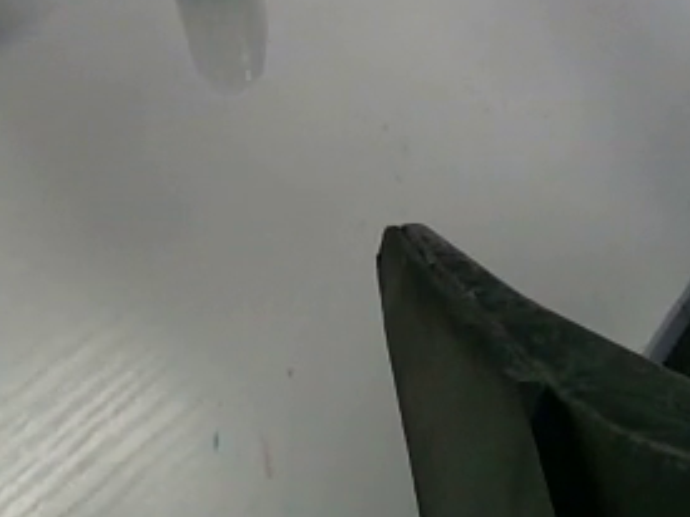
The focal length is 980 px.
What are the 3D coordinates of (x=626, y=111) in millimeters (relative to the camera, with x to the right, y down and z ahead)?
(107, -57, 390)

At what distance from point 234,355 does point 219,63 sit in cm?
8.7

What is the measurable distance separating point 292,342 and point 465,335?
0.523 feet

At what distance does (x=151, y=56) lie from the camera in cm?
23.6

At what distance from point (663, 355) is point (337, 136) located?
0.18 m

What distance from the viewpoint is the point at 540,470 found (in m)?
0.08

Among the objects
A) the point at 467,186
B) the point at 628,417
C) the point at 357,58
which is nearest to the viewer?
the point at 628,417

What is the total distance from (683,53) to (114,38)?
28.5cm

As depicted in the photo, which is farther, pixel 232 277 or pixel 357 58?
pixel 357 58

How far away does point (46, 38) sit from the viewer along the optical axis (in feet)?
0.70

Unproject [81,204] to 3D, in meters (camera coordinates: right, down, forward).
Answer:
(-0.060, -0.012, 0.219)

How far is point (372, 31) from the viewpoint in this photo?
293mm

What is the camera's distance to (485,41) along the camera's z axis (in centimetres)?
33.3

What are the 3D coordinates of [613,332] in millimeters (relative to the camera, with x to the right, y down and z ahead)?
(93, 25, 367)

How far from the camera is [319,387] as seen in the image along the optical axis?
0.871 feet

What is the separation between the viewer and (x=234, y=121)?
0.829 ft

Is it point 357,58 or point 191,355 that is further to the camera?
point 357,58

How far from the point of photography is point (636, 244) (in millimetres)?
384

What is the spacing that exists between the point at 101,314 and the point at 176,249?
1.02 inches

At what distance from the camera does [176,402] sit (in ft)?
0.77

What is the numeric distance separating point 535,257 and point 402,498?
98 mm

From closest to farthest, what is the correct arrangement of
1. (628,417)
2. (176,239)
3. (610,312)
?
(628,417), (176,239), (610,312)

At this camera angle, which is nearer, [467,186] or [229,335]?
[229,335]
